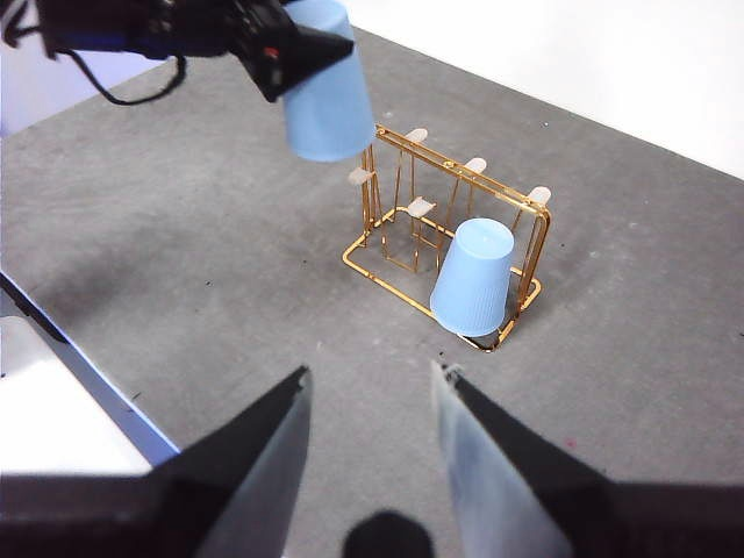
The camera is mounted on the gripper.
[INFO] the light blue cup near (469,295) overall length: 12.4 centimeters
[INFO] the light blue cup near (469,295) real width: 6.7 centimeters
